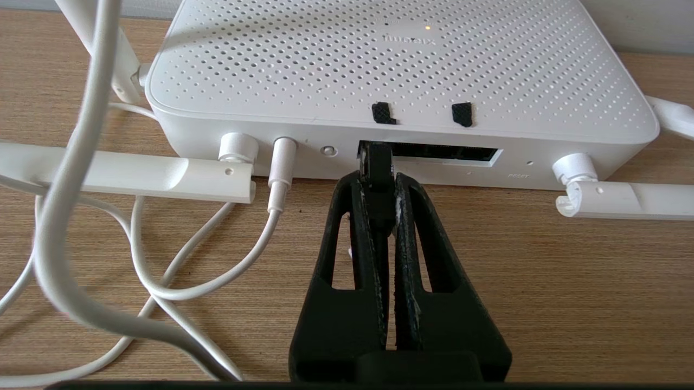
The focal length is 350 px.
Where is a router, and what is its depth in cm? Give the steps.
Location: (402, 70)
Opposite edges: (146, 95), (644, 95)
Span in the image = 644 − 146 = 498 px
True span ≈ 20.0 cm
Distance from the camera = focal length × true span / span in the image = 350 × 20.0 / 498 = 14.1 cm
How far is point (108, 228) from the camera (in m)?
0.131
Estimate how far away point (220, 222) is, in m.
0.137
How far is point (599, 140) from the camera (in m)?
0.132
